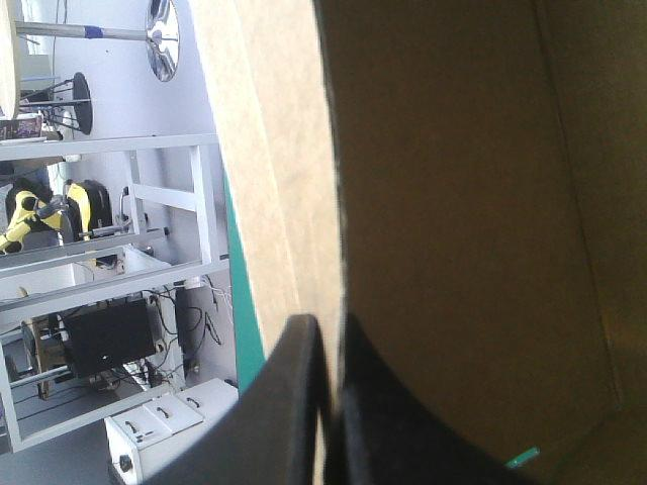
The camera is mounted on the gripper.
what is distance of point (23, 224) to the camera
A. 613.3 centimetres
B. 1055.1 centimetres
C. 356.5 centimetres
C

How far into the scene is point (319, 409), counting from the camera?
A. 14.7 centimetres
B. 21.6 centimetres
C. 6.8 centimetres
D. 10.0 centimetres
D

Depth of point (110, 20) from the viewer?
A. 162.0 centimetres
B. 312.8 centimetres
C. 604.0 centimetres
B

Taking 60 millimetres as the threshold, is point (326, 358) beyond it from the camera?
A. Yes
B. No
A

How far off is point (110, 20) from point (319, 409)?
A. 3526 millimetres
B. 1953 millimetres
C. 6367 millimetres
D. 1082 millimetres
A

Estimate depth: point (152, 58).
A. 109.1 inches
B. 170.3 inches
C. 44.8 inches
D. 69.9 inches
A

